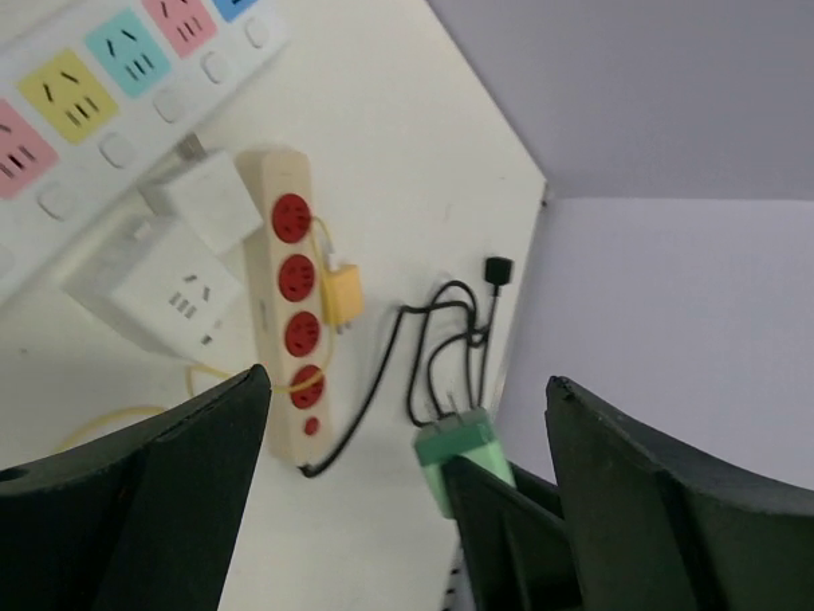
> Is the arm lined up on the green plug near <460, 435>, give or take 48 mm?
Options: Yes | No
No
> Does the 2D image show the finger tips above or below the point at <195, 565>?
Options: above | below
above
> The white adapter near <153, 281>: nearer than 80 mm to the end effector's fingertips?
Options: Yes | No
No
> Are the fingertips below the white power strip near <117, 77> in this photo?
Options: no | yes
yes
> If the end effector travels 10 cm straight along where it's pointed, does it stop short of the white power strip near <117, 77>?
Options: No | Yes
Yes
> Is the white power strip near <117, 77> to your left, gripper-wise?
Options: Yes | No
Yes
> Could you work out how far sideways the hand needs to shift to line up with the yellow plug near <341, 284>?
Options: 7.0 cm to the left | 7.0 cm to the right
7.0 cm to the left
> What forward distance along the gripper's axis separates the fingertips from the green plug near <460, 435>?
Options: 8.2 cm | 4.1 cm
4.1 cm
